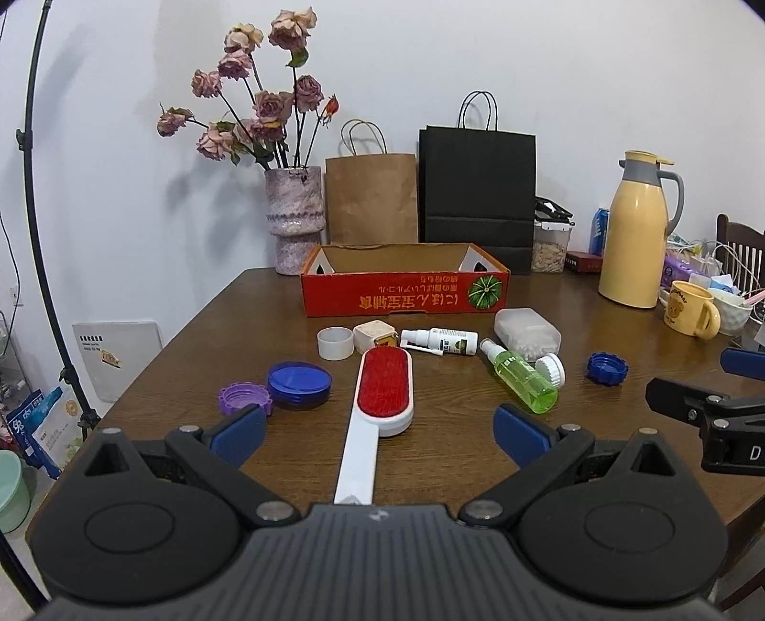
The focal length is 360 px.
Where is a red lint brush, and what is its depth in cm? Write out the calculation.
Position in the image: (383, 400)
Endpoints: (349, 422), (401, 432)
Size in the image = sqrt((401 - 349)^2 + (432 - 422)^2) = 53 px
True size ≈ 4.6 cm
Depth = focal length * true size / size in the image = 360 * 4.6 / 53 = 31.2 cm
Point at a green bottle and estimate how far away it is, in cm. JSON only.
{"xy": [538, 393], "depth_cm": 31.4}
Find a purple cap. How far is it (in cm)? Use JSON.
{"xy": [234, 397], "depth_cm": 31.7}
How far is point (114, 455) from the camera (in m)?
0.071
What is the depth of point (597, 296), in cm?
63.4
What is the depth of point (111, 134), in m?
0.698
